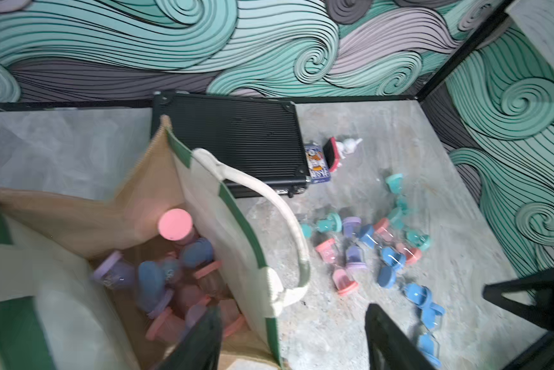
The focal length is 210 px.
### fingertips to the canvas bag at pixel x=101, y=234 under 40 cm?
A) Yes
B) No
A

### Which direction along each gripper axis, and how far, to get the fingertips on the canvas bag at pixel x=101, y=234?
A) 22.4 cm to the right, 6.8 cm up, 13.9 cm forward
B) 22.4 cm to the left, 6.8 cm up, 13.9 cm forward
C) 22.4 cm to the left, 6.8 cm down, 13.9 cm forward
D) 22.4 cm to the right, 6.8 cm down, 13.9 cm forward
C

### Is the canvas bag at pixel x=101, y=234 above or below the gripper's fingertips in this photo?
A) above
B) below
A

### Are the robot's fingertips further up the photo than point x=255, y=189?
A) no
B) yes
A

